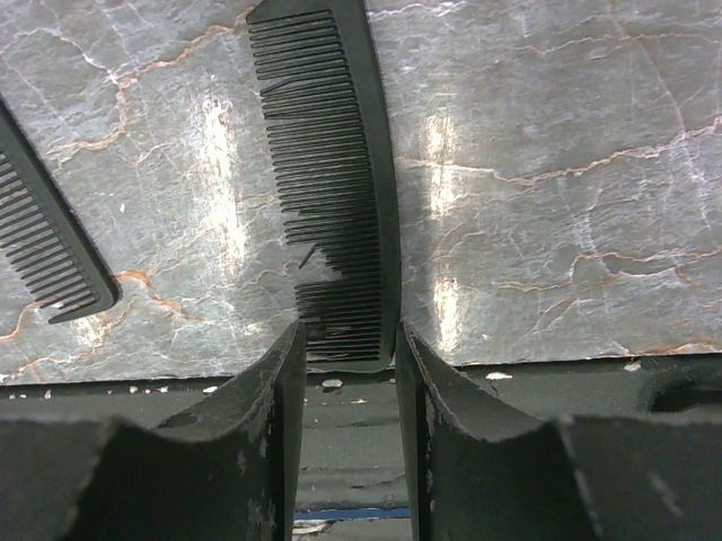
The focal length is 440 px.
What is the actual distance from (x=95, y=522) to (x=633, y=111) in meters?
0.153

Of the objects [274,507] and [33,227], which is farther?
[33,227]

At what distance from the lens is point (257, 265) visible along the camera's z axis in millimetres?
145

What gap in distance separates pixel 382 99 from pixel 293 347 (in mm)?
74

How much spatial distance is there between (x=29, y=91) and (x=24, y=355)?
0.091 meters

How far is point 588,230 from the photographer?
14.0 centimetres

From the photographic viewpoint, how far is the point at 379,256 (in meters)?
0.143

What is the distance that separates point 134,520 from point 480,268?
0.401 feet

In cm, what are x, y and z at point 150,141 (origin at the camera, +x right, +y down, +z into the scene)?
(-6.3, -4.0, 13.3)

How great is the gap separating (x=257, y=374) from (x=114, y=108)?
0.093m

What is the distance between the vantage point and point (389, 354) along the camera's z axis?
152mm

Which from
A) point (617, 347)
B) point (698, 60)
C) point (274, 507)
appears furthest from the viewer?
point (617, 347)

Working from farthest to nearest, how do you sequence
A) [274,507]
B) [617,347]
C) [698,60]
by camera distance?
[617,347] → [698,60] → [274,507]

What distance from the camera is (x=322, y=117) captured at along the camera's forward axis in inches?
5.10

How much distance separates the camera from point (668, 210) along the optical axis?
13.7 cm

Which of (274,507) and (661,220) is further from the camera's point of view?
(661,220)

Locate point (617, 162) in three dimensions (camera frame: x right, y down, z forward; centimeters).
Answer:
(7.9, -3.3, 13.3)

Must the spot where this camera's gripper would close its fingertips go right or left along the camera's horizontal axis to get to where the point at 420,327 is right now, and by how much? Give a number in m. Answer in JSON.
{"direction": "right", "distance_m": 0.023}

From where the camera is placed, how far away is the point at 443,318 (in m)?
0.150

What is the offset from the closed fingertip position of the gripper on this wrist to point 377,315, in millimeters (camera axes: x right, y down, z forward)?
(8, -6, 0)

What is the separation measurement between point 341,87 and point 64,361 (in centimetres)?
13.6

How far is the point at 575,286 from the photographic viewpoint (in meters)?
0.146

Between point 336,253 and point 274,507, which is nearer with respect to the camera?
point 274,507

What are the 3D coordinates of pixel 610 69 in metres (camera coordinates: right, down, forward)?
(0.072, -0.058, 0.125)

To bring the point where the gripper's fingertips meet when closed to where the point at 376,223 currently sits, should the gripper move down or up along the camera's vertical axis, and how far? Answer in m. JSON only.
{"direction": "up", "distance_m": 0.036}

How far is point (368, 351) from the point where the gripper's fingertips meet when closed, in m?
0.009

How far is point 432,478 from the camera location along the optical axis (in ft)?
0.283
